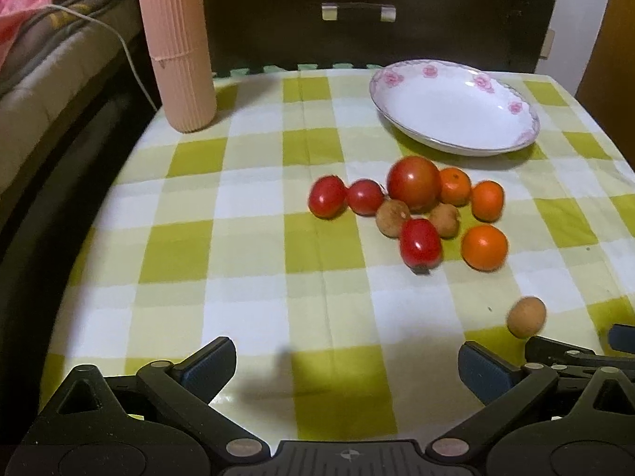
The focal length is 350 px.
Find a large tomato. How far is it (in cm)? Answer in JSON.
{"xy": [414, 182], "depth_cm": 24.9}
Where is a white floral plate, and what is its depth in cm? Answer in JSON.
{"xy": [450, 106], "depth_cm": 35.9}
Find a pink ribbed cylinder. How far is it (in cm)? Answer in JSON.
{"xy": [180, 7], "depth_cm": 21.3}
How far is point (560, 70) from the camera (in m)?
0.78
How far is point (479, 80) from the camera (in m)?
0.37
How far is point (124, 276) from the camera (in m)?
0.22
